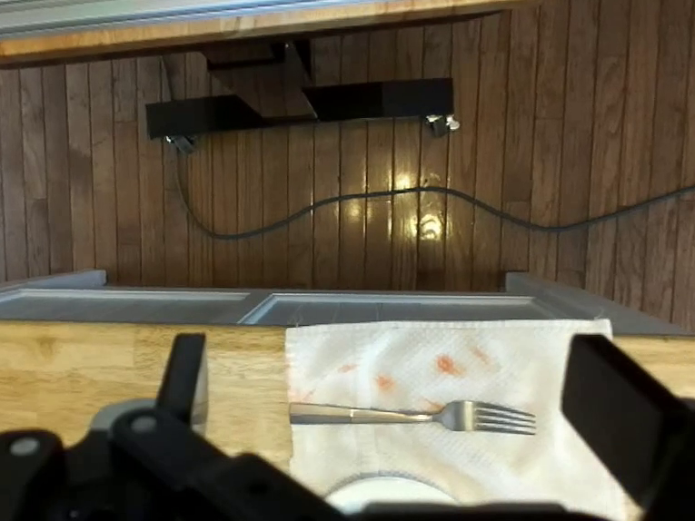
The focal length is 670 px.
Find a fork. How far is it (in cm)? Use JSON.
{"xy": [465, 416], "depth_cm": 58.7}
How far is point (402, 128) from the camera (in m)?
1.453
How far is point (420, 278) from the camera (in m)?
1.482
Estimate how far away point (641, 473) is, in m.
0.129
